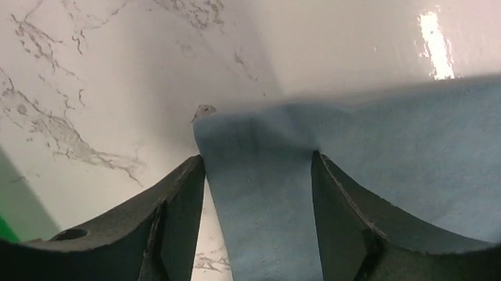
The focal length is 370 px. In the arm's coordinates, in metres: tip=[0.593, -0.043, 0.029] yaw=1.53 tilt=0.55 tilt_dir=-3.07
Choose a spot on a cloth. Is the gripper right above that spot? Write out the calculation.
Cloth: pixel (464, 156)
Spot straight below the gripper: (257, 153)
Error right in the image ≈ 0.086 m
Error up in the image ≈ 0.000 m
Image right, in the arm's axes = (cos(yaw), sin(yaw)) = (cos(1.53), sin(1.53)) = (0.041, 0.999)
Image up, in the arm's axes = (-sin(yaw), cos(yaw)) = (-0.999, 0.041)
Move = error right × image right + error up × image up = 0.086 × (0.041, 0.999) + 0.000 × (-0.999, 0.041) = (0.004, 0.086) m
Goal = tip + move = (0.593, -0.043) + (0.004, 0.086) = (0.597, 0.043) m
Distance to move = √(0.004² + 0.086²) = 0.086 m
Lined up (within 0.02 m)? 0.086 ≥ 0.02, so no
